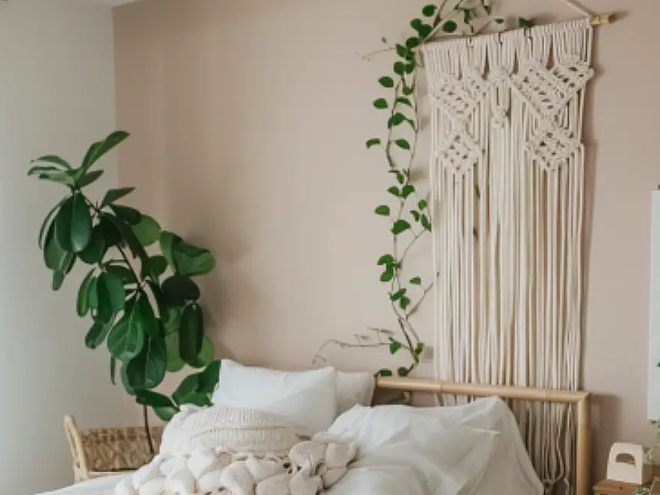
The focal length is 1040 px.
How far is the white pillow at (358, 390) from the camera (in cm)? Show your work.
Endpoints: (338, 370), (338, 415)
Actual span ≈ 15.9 cm
Span in the image = 415 − 370 = 45 px
Depth = focal length × actual span ÷ span in the image = 1040 × 15.9 ÷ 45 = 367.5 cm
